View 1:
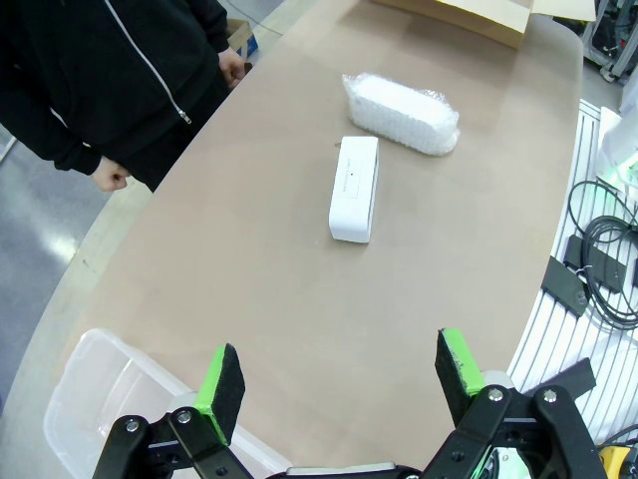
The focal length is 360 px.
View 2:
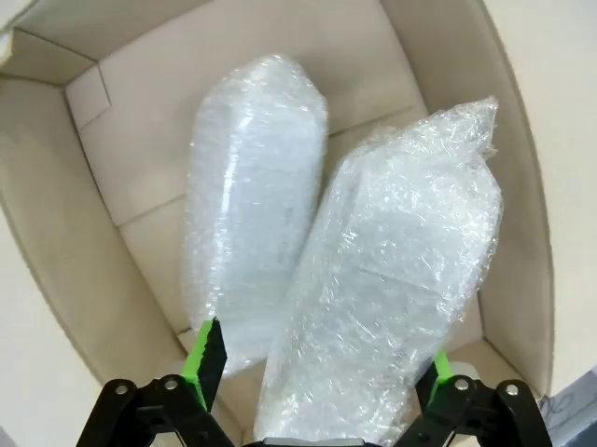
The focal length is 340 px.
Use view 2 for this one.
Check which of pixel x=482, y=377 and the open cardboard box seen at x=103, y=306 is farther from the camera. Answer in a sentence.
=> Pixel x=482, y=377 is the farther one.
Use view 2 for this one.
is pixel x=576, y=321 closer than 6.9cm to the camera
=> no
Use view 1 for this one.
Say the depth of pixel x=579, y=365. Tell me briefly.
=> About 49.5cm from the camera.
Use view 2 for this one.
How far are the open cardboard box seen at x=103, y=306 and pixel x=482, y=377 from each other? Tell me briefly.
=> Around 29.2cm, point to point.
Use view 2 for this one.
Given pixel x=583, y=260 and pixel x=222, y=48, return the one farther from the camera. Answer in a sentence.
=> I'd go with pixel x=222, y=48.
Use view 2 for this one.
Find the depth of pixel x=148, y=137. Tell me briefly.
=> 21.8cm from the camera.
